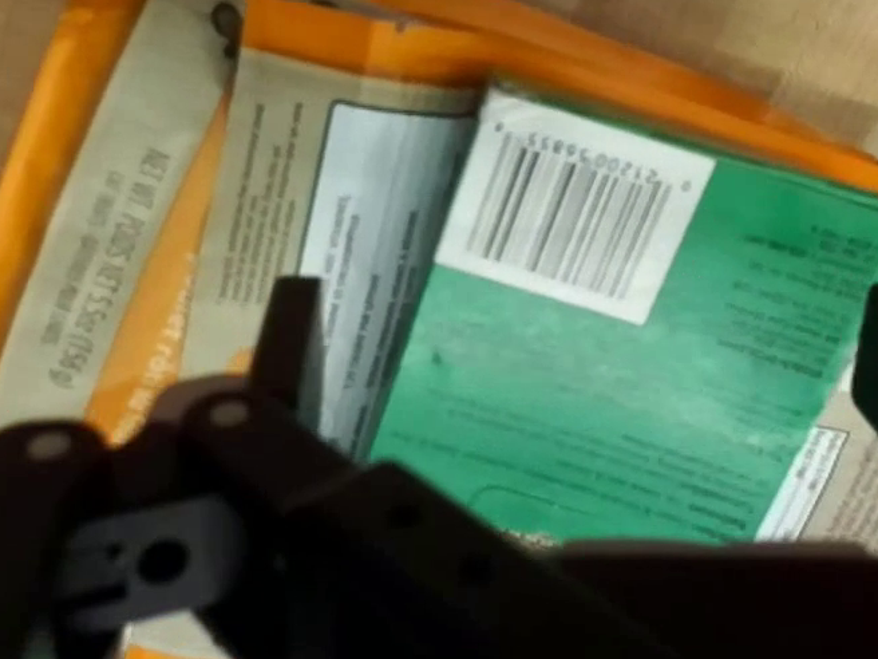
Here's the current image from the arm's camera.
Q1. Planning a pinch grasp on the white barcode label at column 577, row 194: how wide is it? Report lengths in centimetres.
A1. 4.4 centimeters

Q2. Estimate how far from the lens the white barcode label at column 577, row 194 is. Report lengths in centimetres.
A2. 18.7 centimeters

